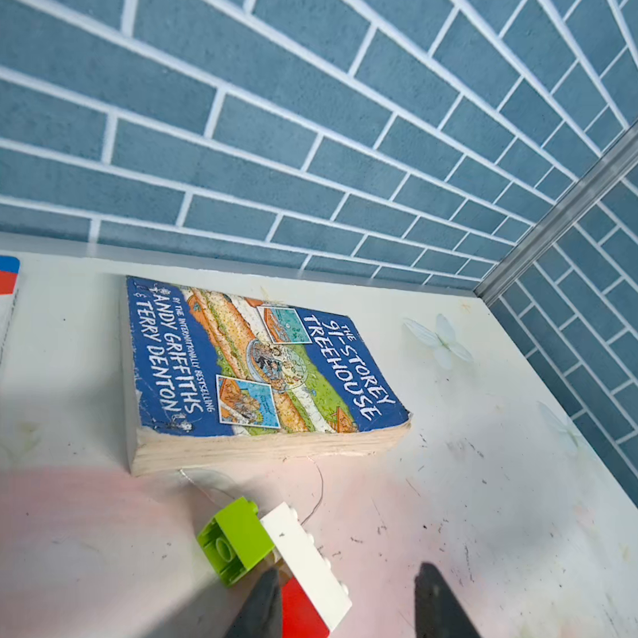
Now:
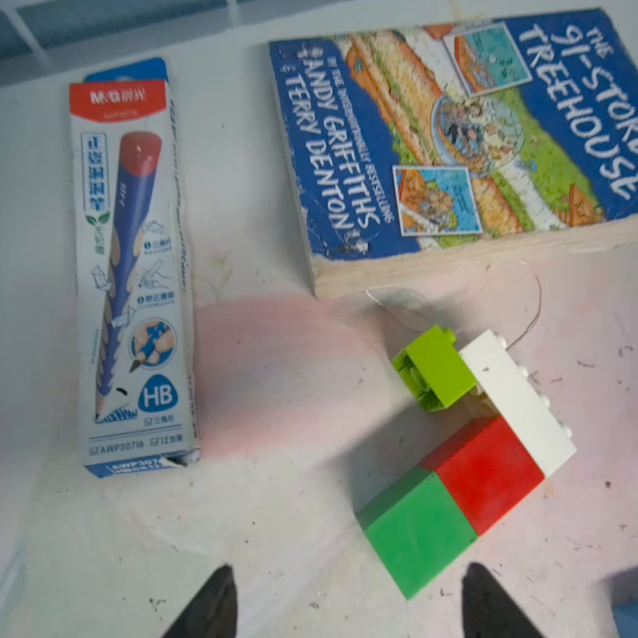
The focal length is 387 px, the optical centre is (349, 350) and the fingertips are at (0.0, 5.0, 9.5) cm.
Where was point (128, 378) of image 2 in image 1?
out of view
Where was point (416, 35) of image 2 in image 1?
[239, 301]
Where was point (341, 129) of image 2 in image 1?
[178, 342]
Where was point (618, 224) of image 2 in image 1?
[366, 435]
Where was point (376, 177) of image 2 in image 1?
[203, 379]
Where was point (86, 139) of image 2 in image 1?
out of view
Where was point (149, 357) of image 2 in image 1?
out of view
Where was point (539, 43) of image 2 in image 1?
[315, 324]
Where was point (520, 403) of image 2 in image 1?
[309, 565]
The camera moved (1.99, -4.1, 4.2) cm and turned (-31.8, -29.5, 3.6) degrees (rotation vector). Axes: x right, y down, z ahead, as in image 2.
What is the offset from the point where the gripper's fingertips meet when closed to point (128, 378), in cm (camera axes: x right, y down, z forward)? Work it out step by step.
Match in image 1: out of view, so can't triangulate
Estimated depth ≈ 17.9 cm
Right of the camera = (x - centre x) * depth / focal length = (128 - 349) * 17.9 / 387 = -10.2 cm
Down from the camera = (y - centre y) * depth / focal length = (378 - 350) * 17.9 / 387 = 1.3 cm
From the fingertips = (right, down, depth) - fingertips = (-10.2, 1.3, 17.9) - (0.0, 5.0, 9.5) = (-10.2, -3.7, 8.4) cm
Between the fingers? no
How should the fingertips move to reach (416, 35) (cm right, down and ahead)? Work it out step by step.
Match in image 1: (239, 301)
Lens distortion: small
Without the rotation = (239, 301) rotated by (31.8, 29.5, -3.6) degrees = (435, 37)
Disparity in x = 435 - 416 = 19 px
Pixels from centre = 435 - 349 = 86 px
Depth = (focal length * move right - pixels from centre * move ahead) / disparity = (387 * 1.99 - 86 * 4.2) / 19 = (770.13 - 361.2) / 19 = 408.93 / 19 = 21.5 cm
Right of the camera ≈ 3.8 cm
Down from the camera ≈ -16.4 cm
From the fingertips = (right, down, depth) - fingertips = (3.8, -16.4, 21.5) - (0.0, 5.0, 9.5) = (3.8, -21.4, 12.0) cm
Between the fingers? no
